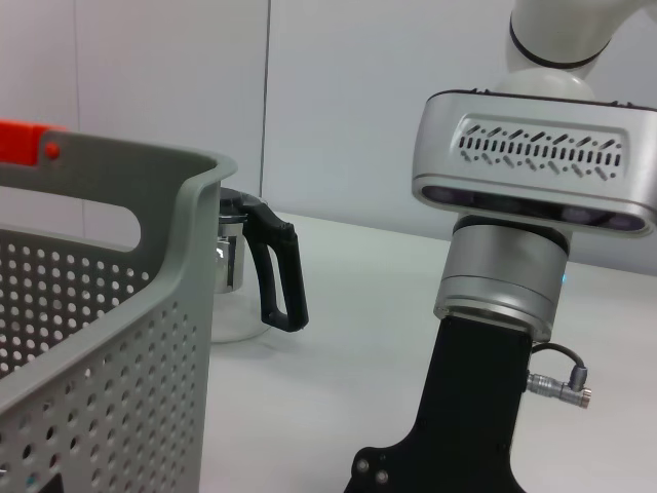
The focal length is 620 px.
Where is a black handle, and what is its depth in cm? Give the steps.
Position in the image: (265, 230)
Edge pixels: (263, 204), (291, 331)
Apparent span = sqrt((291 - 263)^2 + (331 - 204)^2) = 130 px
Actual span ≈ 10.7 cm
Depth = focal length * actual span / apparent span = 620 * 10.7 / 130 = 51.0 cm
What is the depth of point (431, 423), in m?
0.269
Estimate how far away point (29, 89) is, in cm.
50.6
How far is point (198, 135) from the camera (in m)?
0.755
